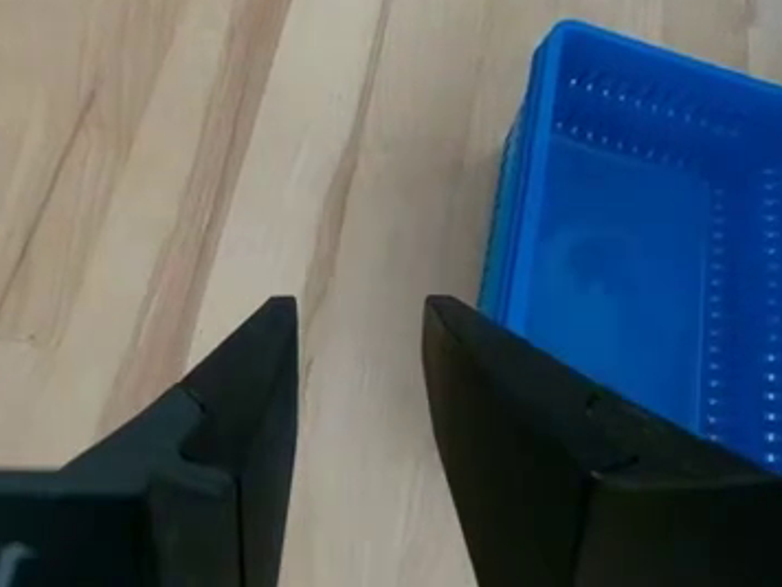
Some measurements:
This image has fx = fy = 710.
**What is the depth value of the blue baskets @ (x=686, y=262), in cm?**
~30.2 cm

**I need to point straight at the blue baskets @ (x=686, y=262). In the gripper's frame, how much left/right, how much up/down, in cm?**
15.8 cm to the right / 7.5 cm down

